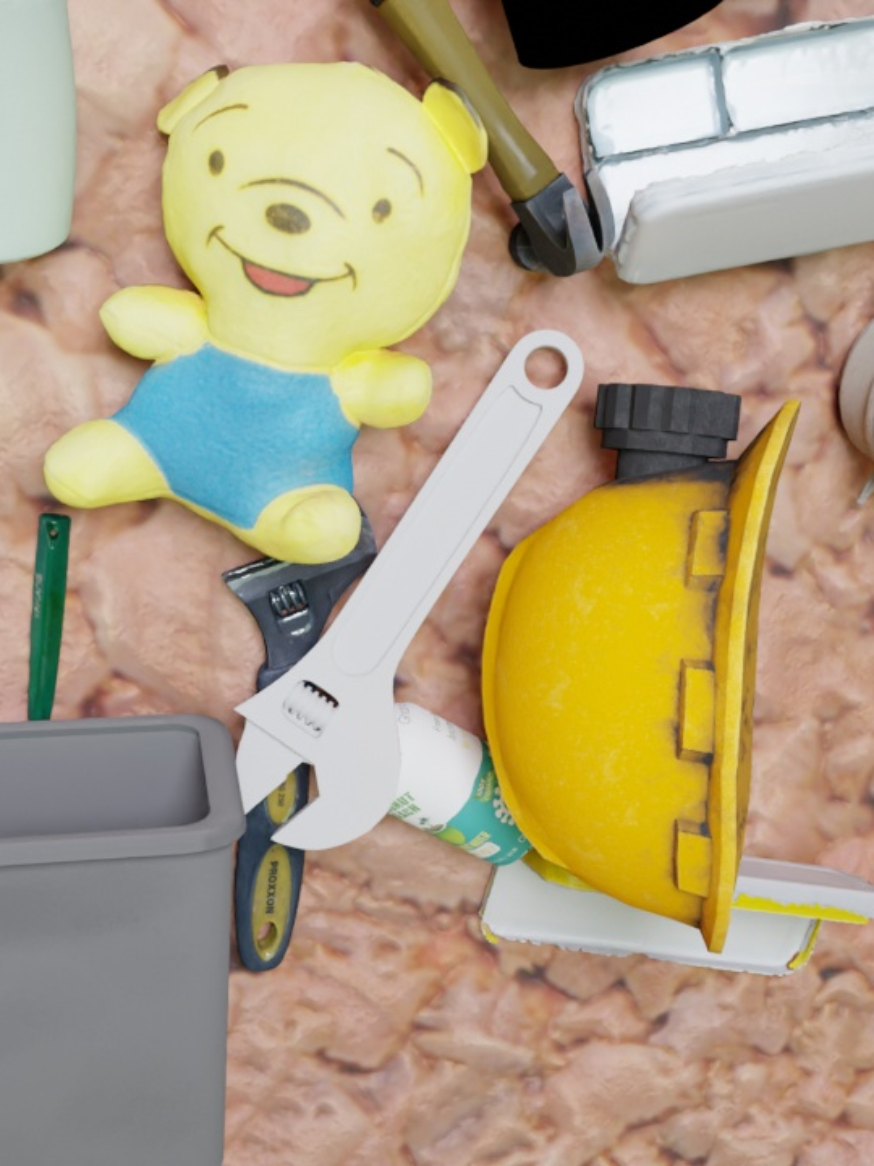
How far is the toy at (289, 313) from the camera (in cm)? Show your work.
Opposite edges: (361, 64), (210, 522)
Real span parallel to the image plane ≈ 20.6 cm
Apparent span = √((361 − 210)² + (522 − 64)²) = 482 px
Focal length ≈ 1490 px
Distance from the camera = focal length × real span / apparent span = 1490 × 20.6 / 482 = 63.7 cm
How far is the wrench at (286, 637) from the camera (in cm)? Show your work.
Opposite edges: (364, 517), (265, 972)
Real span parallel to the image plane ≈ 23.3 cm
Apparent span = √((364 − 265)² + (972 − 517)²) = 466 px
Distance from the camera = focal length × real span / apparent span = 1490 × 23.3 / 466 = 74.5 cm
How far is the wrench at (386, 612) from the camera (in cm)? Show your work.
Opposite edges: (533, 331), (301, 851)
Real span parallel to the image plane ≈ 26.9 cm
Apparent span = √((533 − 301)² + (851 − 331)²) = 569 px
Distance from the camera = focal length × real span / apparent span = 1490 × 26.9 / 569 = 70.4 cm
